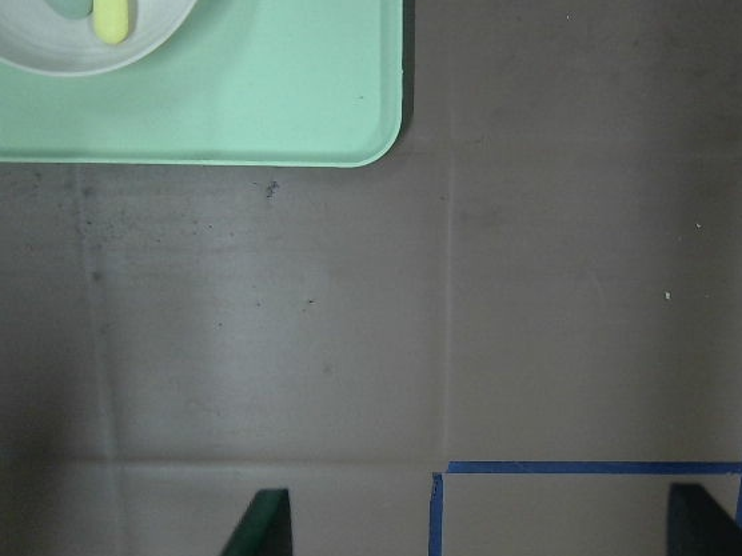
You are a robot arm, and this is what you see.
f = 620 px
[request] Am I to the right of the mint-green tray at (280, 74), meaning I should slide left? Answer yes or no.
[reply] Yes.
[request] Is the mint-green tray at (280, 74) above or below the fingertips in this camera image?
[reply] Above.
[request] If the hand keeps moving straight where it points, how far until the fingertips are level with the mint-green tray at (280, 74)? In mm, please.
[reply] 255
